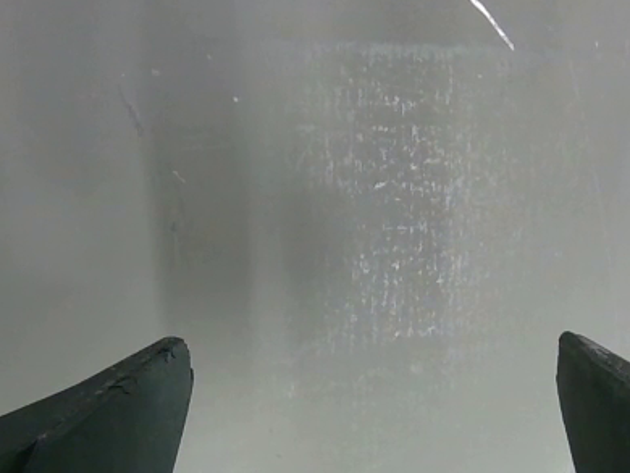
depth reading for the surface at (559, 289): 0.227m
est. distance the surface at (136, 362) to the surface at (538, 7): 0.163m
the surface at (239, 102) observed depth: 0.183m
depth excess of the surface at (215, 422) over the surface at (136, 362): 0.076m
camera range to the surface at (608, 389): 0.110m
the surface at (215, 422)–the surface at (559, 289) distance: 0.131m
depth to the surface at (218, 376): 0.200m
